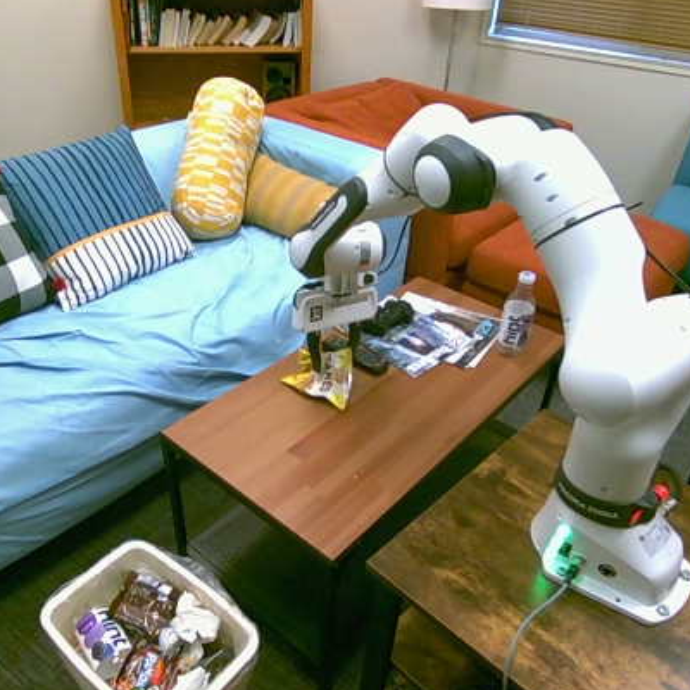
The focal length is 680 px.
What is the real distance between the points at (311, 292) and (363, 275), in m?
0.114
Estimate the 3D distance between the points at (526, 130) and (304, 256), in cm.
44.6
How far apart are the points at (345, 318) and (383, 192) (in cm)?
39.5
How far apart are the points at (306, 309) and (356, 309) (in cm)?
13.0
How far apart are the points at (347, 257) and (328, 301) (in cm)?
16.0
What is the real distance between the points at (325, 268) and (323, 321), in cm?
18.1
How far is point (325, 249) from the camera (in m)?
1.176
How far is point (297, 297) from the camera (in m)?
1.341
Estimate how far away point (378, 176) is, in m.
1.057
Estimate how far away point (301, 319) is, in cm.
134.5
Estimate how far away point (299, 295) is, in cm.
134.2
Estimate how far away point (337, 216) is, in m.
1.121
